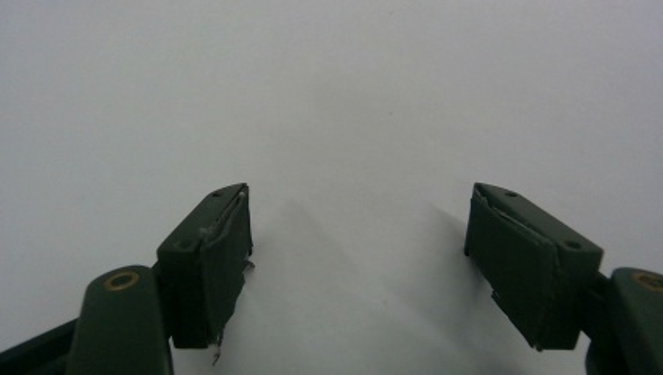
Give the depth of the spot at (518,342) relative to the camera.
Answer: ~3.7 in
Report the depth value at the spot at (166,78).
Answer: ~5.7 in
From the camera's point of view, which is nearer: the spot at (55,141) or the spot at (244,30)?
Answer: the spot at (55,141)
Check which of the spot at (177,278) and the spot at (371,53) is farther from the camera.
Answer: the spot at (371,53)
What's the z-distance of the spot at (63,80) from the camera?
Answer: ~5.8 in
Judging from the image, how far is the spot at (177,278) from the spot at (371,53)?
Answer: ~4.9 in
